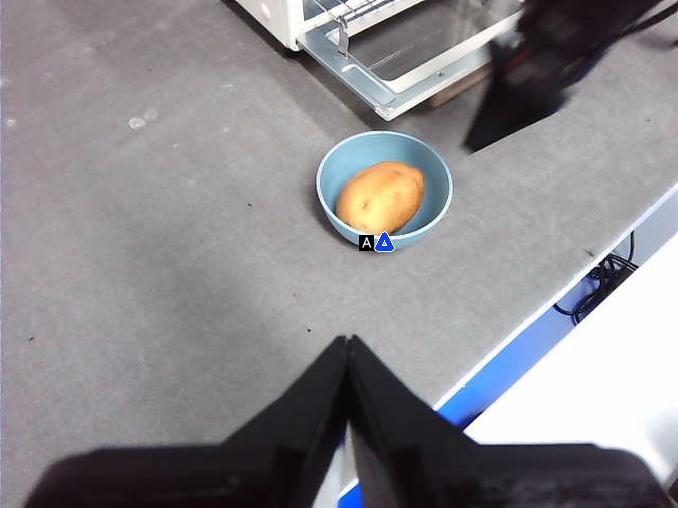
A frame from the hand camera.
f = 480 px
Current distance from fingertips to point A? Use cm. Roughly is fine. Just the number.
29

